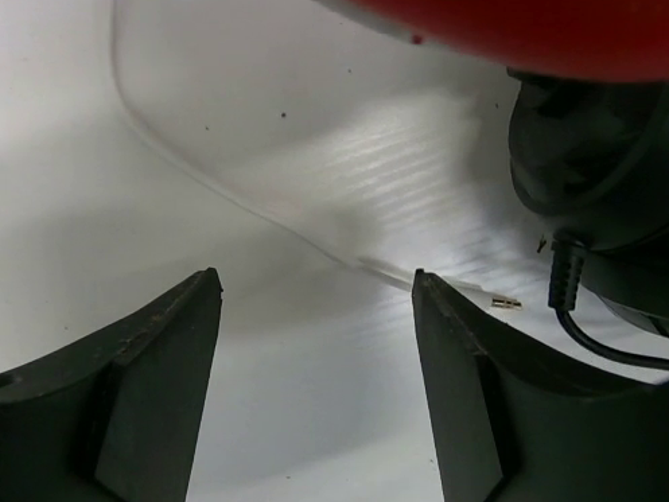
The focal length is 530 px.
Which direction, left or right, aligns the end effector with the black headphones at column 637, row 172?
right
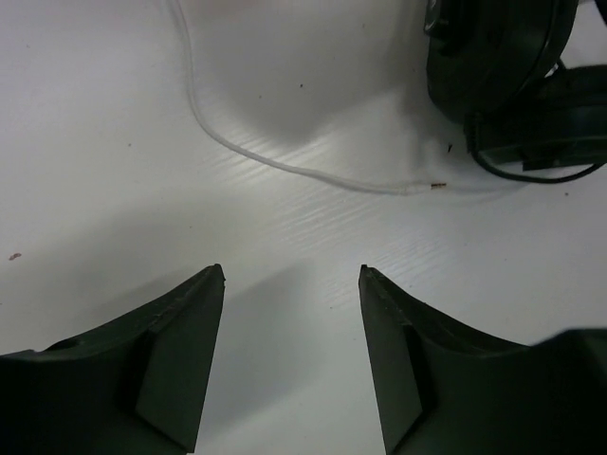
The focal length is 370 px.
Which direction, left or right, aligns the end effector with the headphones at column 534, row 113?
right
